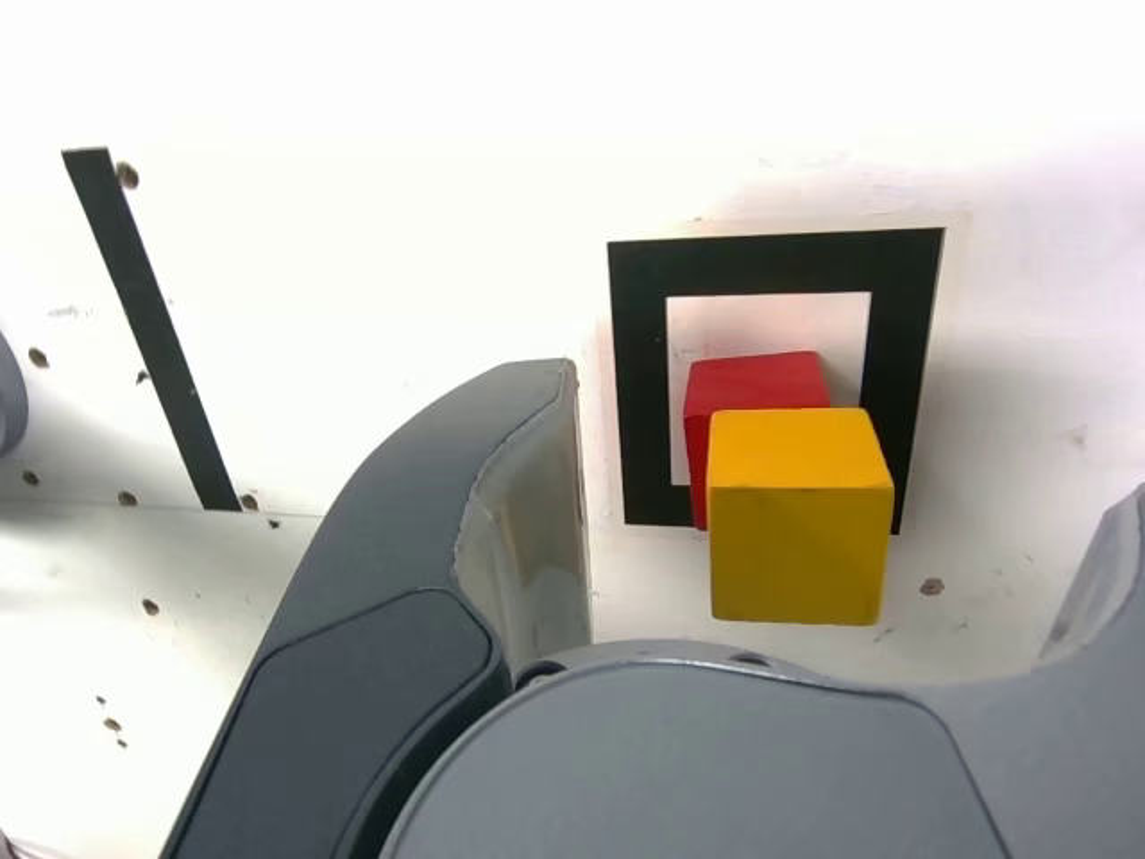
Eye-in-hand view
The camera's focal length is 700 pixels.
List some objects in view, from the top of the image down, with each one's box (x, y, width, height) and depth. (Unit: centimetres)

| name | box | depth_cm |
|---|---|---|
| red cube | [683, 351, 147, 179] | 20.7 |
| yellow cube | [707, 408, 188, 217] | 15.9 |

